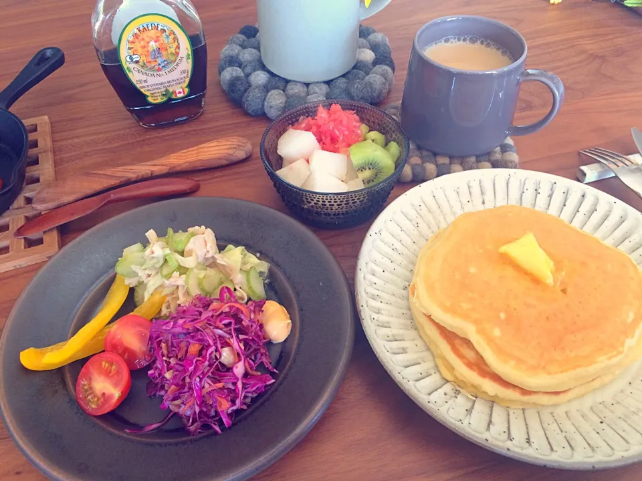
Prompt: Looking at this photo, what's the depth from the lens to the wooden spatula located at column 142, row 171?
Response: 52.5 centimetres

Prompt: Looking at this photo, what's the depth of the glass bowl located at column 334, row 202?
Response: 45.8 centimetres

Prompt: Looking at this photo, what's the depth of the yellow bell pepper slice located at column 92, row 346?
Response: 40.9 centimetres

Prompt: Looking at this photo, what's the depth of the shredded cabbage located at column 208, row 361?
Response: 40.4 centimetres

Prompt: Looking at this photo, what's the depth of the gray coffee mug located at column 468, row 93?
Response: 47.9 centimetres

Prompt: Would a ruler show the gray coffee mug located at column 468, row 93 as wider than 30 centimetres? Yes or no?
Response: no

